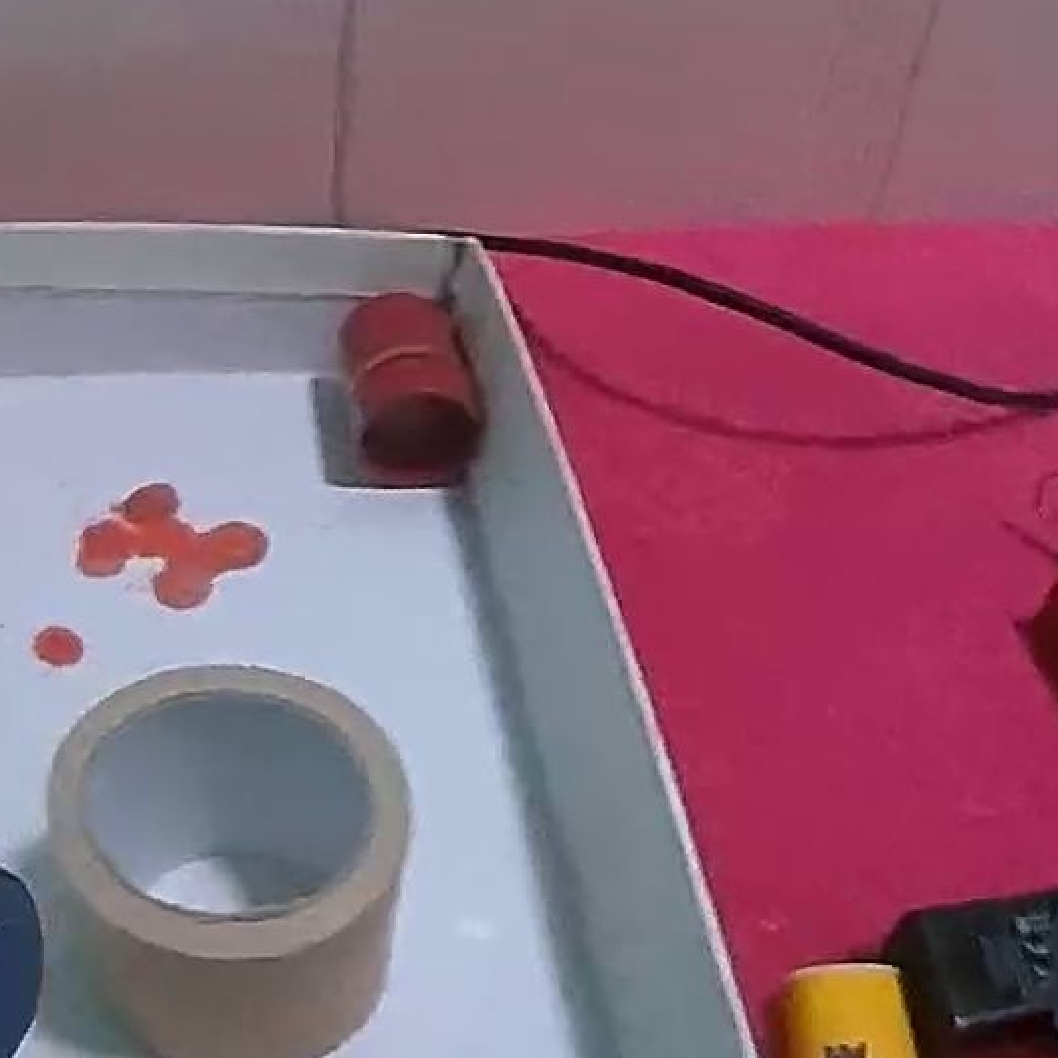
From the camera's view, which side of the tape roll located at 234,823 faces away from the small red cylinder located at 399,347, left or right, so a sideways reach there won't hit the small red cylinder located at 399,347?
Left
Which half of the photo, right or left, would you crop off to get rid of the tape roll?
Left
If the screen darkens row by row starting at the bottom, which of the small red cylinder located at 399,347 or the tape roll goes dark first?
The tape roll
